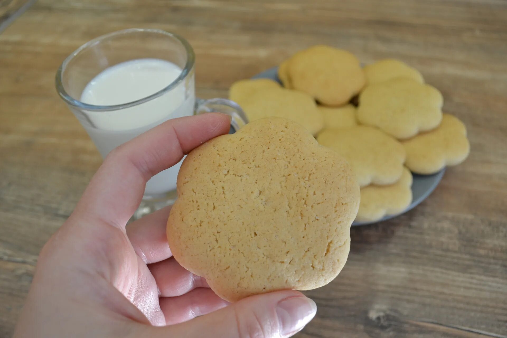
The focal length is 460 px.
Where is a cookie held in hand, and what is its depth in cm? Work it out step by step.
Pixel: (263, 210)
Edges: (167, 236), (357, 186)
Apparent size = √((357 - 167)² + (236 - 186)²) = 196 px
Real size ≈ 9.0 cm
Depth = focal length × real size / apparent size = 460 × 9.0 / 196 = 21.1 cm
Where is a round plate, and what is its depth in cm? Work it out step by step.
Pixel: (418, 181)
Edges: (260, 73), (425, 197)
Apparent size = √((425 - 260)² + (197 - 73)²) = 206 px
Real size ≈ 13.8 cm
Depth = focal length × real size / apparent size = 460 × 13.8 / 206 = 30.8 cm
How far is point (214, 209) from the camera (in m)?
0.213
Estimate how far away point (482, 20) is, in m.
0.457
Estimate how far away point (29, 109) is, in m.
0.387
